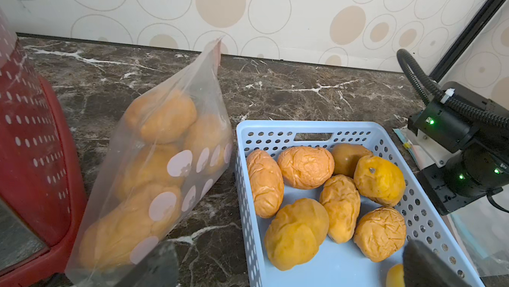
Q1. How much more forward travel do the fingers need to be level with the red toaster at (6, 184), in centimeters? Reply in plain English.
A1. Moving straight along its axis, the tool tip reaches the level of the red toaster at (6, 184) after 6.5cm.

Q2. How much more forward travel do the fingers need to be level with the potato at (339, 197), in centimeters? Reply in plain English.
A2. Moving straight along its axis, the tool tip reaches the level of the potato at (339, 197) after 19.8cm.

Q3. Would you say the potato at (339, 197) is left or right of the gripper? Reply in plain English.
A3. Relative to the gripper, the potato at (339, 197) is on the right.

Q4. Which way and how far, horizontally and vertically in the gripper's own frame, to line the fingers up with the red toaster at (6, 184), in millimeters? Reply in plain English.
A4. The alignment correction needed for the red toaster at (6, 184) in the gripper frame is 185mm left and 27mm down.

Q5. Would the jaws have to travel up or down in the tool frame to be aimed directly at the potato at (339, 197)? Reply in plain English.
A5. To aim directly at the potato at (339, 197), the end effector must shift, in its own frame, down.

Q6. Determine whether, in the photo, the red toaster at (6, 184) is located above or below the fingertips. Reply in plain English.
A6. In the photo, the red toaster at (6, 184) is above the fingertips.

